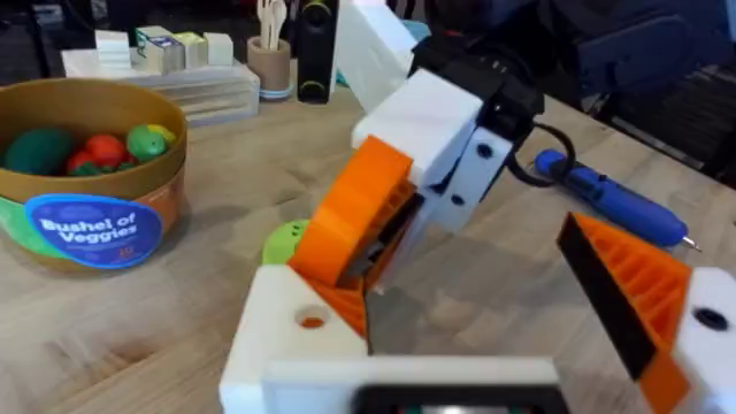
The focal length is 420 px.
Could you estimate how far the blue screwdriver near <614, 201> is from the camera? (in cm) Answer: 54.5
Find the depth of the lime-green disc near <282, 240>. (in cm) Answer: 36.3
Please report the distance between the lens and the yellow bucket near <98, 201>. (in cm) Answer: 26.5
Out of the pale pen cup near <273, 69> and the plain white holder near <301, 337>, which one is the farther away? Answer: pale pen cup
Judging from the image, how far is the orange ribbed wedge near <638, 301> from the spot at <405, 338>? (in cm) Answer: 23.5
